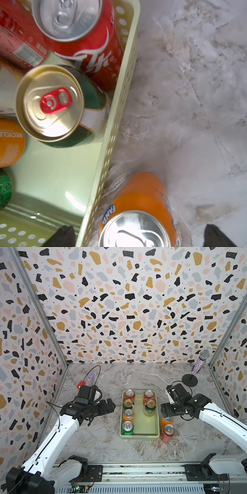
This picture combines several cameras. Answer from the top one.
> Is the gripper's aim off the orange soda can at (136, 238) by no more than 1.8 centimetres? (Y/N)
N.
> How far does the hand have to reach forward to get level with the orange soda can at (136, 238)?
0.7 inches.
